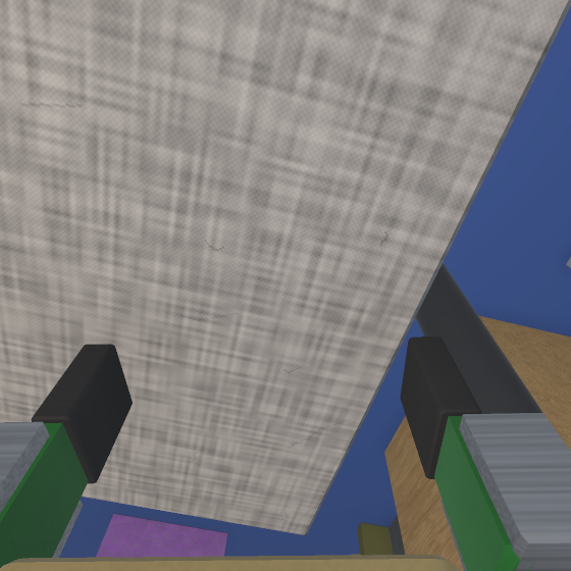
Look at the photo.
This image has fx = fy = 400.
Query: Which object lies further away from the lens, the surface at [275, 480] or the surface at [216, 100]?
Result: the surface at [275, 480]
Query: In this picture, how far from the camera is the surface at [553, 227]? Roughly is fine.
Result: 105cm
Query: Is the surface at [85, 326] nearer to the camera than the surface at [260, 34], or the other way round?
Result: the surface at [260, 34]
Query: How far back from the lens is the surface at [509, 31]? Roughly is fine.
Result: 8cm
